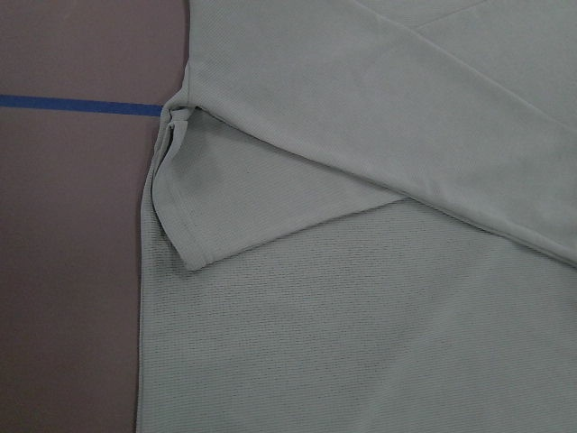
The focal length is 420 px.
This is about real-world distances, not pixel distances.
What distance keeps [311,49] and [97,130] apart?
19.6cm

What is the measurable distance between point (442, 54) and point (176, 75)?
249 mm

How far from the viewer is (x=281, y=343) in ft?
1.028

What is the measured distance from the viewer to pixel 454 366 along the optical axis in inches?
13.08

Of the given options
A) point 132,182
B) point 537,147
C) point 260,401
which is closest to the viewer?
point 260,401

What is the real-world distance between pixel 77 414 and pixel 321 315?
0.594ft

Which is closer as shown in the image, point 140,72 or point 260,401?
point 260,401

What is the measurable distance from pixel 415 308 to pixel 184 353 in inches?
7.17

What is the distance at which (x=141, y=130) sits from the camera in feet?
1.102

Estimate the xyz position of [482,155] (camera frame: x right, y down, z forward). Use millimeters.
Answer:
(176, -58, 381)

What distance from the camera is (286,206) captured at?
0.339 metres

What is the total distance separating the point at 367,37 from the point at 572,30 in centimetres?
23.3

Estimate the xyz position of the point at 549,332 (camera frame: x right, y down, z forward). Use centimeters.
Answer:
(22.0, 9.6, 35.3)

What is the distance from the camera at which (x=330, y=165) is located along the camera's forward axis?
13.85 inches

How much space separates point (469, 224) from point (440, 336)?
0.100 meters

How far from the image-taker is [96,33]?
34.9 centimetres

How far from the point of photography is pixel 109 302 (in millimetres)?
301

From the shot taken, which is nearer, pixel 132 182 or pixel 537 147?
pixel 132 182

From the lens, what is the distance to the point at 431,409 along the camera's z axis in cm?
32.1

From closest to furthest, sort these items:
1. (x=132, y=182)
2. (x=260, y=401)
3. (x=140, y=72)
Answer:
(x=260, y=401)
(x=132, y=182)
(x=140, y=72)

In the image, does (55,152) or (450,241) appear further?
(450,241)

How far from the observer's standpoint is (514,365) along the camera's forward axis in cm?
34.1

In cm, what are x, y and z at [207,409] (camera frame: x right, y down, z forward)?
(-5.7, 13.4, 29.3)
